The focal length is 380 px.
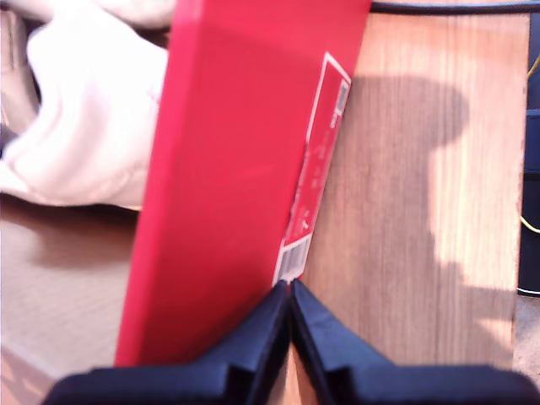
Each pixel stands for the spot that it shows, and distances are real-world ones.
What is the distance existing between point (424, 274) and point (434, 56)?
89 millimetres

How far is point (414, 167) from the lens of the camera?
0.523 ft

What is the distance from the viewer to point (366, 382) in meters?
0.054

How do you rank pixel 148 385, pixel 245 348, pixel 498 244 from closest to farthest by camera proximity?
pixel 148 385, pixel 245 348, pixel 498 244

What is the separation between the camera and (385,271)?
166mm

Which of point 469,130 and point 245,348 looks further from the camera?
point 469,130

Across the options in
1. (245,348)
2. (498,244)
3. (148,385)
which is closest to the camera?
(148,385)

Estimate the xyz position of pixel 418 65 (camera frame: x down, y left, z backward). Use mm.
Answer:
(-60, -57, -157)

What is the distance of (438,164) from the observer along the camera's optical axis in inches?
6.15

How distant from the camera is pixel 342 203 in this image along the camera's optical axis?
171 millimetres

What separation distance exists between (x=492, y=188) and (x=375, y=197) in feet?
0.146

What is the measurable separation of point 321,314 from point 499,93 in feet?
0.372

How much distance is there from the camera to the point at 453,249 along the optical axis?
0.511 ft

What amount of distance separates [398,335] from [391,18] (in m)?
0.135

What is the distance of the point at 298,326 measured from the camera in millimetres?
106

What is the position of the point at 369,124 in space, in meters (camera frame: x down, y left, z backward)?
(-0.037, -0.039, -0.165)

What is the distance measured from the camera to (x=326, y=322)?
3.82 inches

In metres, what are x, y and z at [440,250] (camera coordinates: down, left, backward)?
(0.016, -0.066, -0.158)

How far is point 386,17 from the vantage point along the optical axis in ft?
0.530

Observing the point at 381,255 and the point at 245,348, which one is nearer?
the point at 245,348

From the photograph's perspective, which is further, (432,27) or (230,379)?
(432,27)

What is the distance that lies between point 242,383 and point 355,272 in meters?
0.114

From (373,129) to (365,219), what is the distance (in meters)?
0.039
